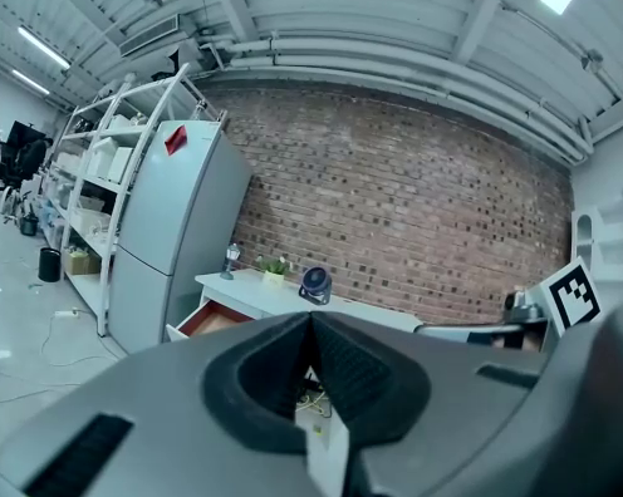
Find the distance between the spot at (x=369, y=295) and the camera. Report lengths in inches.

50.7 in

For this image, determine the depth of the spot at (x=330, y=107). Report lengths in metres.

1.346 m

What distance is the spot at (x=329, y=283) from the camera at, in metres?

0.997 m

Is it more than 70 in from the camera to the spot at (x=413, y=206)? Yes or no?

no

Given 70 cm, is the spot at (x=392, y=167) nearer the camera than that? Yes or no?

no

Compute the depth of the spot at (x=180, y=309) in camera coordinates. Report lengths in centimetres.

98.0 cm

